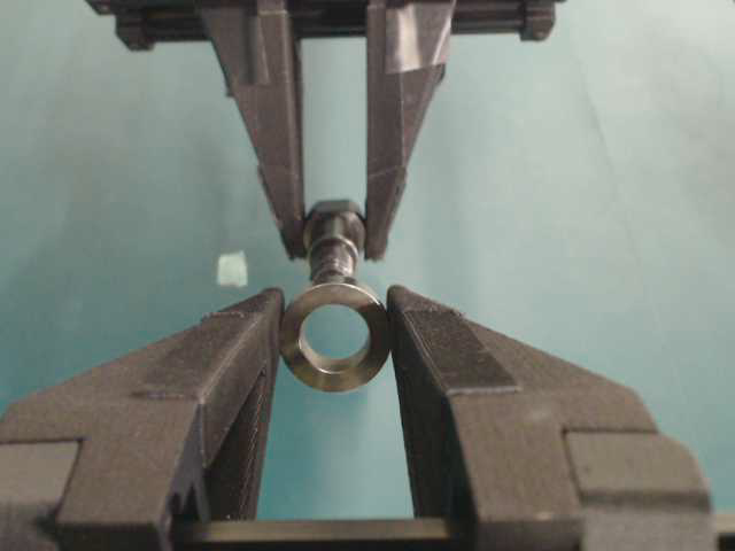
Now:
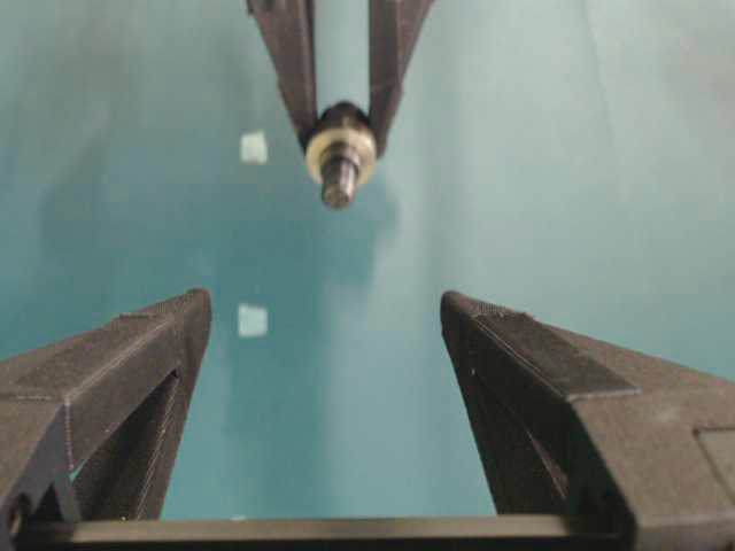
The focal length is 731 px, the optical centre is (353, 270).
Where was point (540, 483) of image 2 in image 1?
on the gripper
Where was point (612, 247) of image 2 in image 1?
[642, 368]
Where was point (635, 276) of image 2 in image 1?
[671, 402]
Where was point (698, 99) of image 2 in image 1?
[719, 205]
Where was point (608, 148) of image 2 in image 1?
[627, 258]
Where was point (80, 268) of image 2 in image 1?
[17, 393]
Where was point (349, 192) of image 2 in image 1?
moved
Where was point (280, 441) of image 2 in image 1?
out of view
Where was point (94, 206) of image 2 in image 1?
[41, 319]
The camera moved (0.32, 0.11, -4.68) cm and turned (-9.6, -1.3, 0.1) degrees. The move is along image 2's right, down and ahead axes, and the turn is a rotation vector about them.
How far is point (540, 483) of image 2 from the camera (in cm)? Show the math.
Match in image 1: it moves with the camera, so can't triangulate
Estimated depth ~ 11.4 cm
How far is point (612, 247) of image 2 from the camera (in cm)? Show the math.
Match in image 1: (642, 368)
Lens distortion: small
Without the rotation = (642, 368) rotated by (9.6, 1.3, -0.1) degrees = (659, 245)
Shift in x = 659 - 612 = 47 px
Pixels from centre = 659 - 353 = 306 px
Depth = (focal length * move right - pixels from centre * move ahead) / shift = (731 * 0.32 - 306 * (-4.68)) / 47 = (233.92 - (-1432.08)) / 47 = 1666 / 47 = 35.4 cm
